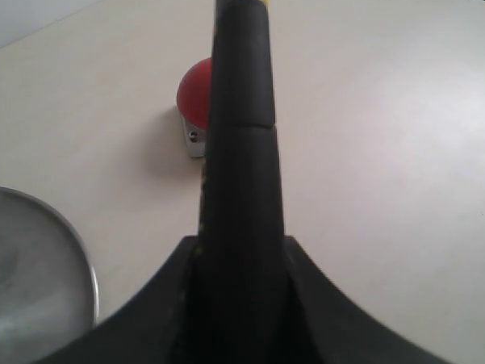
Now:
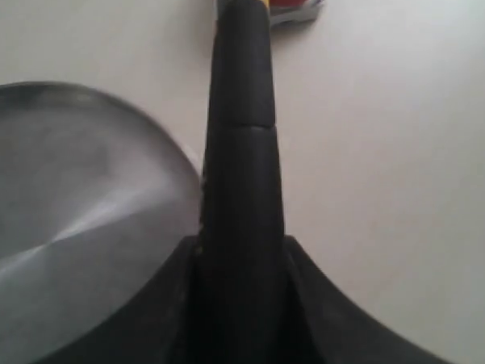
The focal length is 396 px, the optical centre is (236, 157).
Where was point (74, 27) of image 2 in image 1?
[32, 145]
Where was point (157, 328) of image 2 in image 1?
on the gripper
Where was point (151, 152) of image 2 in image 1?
[57, 261]
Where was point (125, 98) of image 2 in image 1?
[54, 207]
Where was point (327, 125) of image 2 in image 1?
hidden
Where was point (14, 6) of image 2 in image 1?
out of view
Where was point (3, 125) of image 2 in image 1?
out of view
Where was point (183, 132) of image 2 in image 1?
[99, 244]
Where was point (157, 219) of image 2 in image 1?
[41, 334]
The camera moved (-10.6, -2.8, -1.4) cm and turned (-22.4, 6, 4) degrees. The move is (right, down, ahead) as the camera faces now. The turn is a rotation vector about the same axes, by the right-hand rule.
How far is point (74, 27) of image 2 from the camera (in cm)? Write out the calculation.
Same point in image 1: (32, 145)
Lens distortion: small
Corrected for the turn = (32, 145) rotated by (22.4, -6, -4) degrees = (-52, -8)
Shift in x = -52 − 74 = -126 px
Pixels from centre = -52 − 236 = -288 px
Depth = (focal length × move right − pixels from centre × move ahead) / shift = (396 × (-10.6) − (-288) × (-1.4)) / (-126) = (-4197.6 − 403.2) / (-126) = -4600.8 / (-126) = 36.5 cm
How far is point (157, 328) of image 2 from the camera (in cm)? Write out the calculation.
Same point in image 1: it moves with the camera, so can't triangulate
Depth by eye ≈ 7.0 cm
